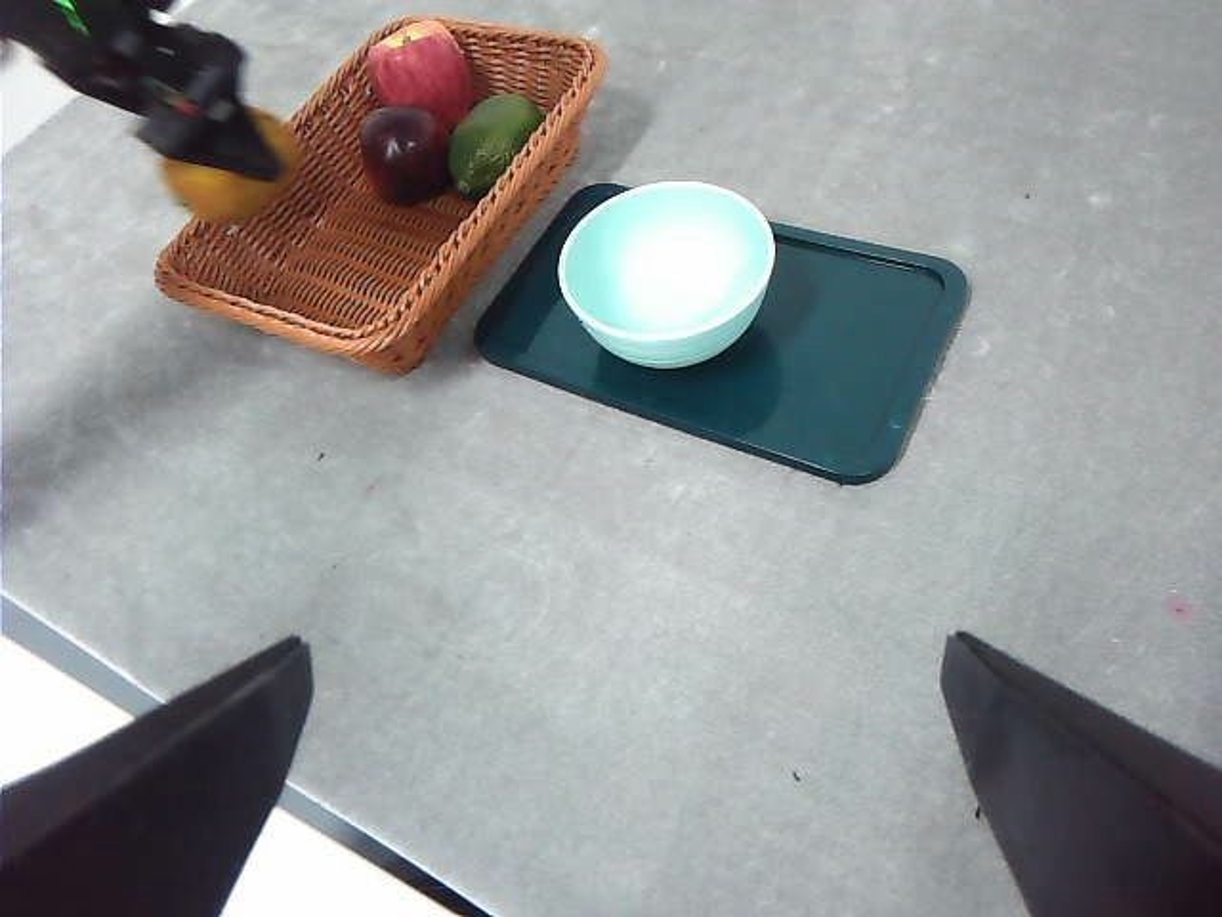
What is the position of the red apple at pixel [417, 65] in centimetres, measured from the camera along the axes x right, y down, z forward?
(-14.2, -26.4, 58.5)
